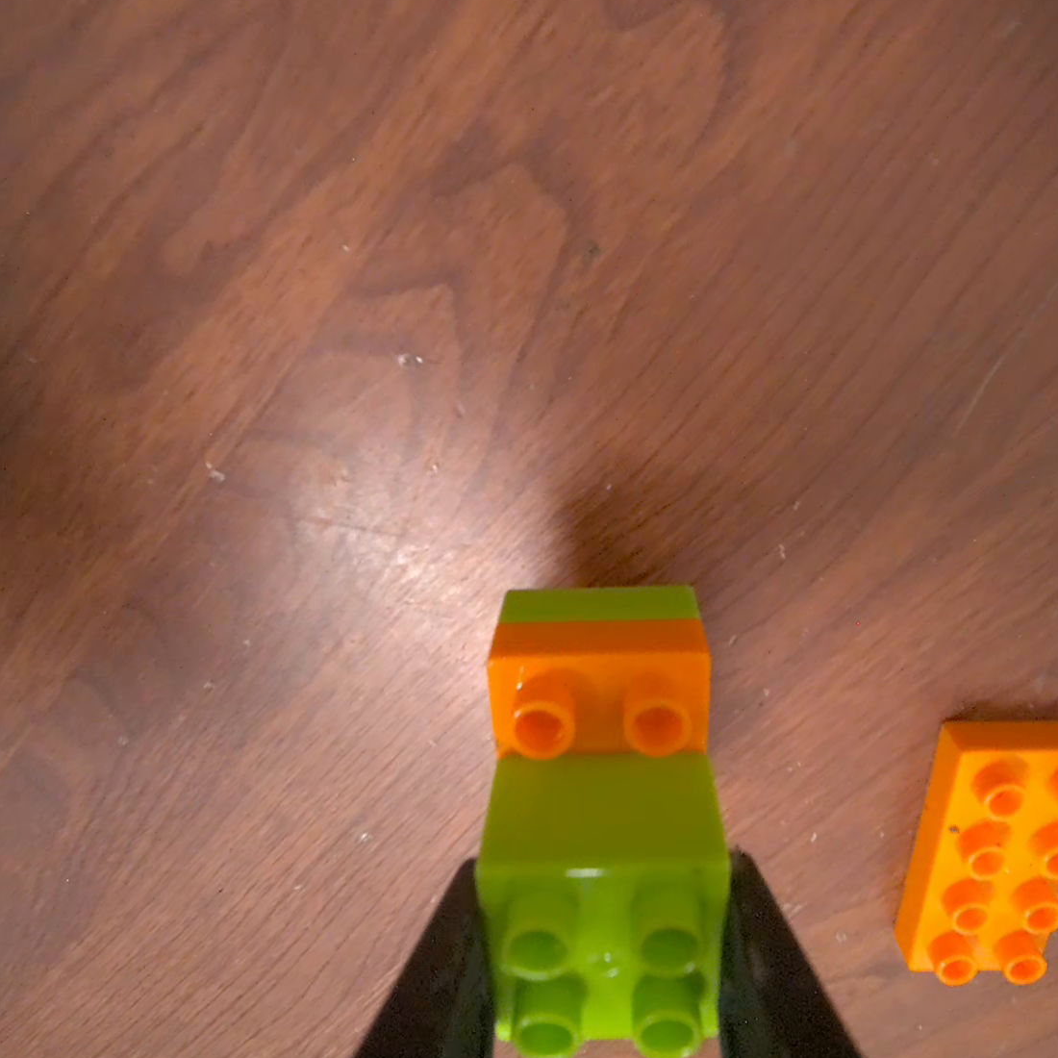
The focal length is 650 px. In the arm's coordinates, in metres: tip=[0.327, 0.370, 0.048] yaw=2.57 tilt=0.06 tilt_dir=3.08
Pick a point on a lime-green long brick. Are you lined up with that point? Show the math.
Lime-green long brick: pixel (603, 858)
Spot straight below the gripper: (620, 898)
Gap right in the picture ≈ -0.003 m
Gap up in the picture ≈ 0.017 m
Picture right, in the arm's axes = (cos(yaw), sin(yaw)) = (cos(2.57), sin(2.57)) = (-0.841, 0.541)
Picture up, in the arm's axes = (-sin(yaw), cos(yaw)) = (-0.541, -0.841)
Move = gap right · picture right + gap up · picture up = -0.003 · (-0.841, 0.541) + 0.017 · (-0.541, -0.841) = (-0.007, -0.016) m
Target = tip + move = (0.327, 0.370) + (-0.007, -0.016) = (0.320, 0.354) m
Length of the move = √((-0.007)² + (-0.016)²) = 0.017 m
Lined up (within 0.02 m)? 0.017 < 0.02, so yes
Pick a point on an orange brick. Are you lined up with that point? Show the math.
Orange brick: pixel (1020, 777)
Spot straight below the gripper: (620, 898)
Gap right in the picture ≈ 0.083 m
Gap up in the picture ≈ -0.011 m (as if seen from straight overhead; perspective puts the point's pixel above the landing spot)
Picture right, in the arm's axes = (cos(yaw), sin(yaw)) = (cos(2.57), sin(2.57)) = (-0.841, 0.541)
Picture up, in the arm's axes = (-sin(yaw), cos(yaw)) = (-0.541, -0.841)
Move = gap right · picture right + gap up · picture up = 0.083 · (-0.841, 0.541) + (-0.011) · (-0.541, -0.841) = (-0.064, 0.054) m
Target = tip + move = (0.327, 0.370) + (-0.064, 0.054) = (0.263, 0.424) m
Length of the move = √((-0.064)² + 0.054²) = 0.084 m
Lined up (within 0.02 m)? 0.084 ≥ 0.02, so no
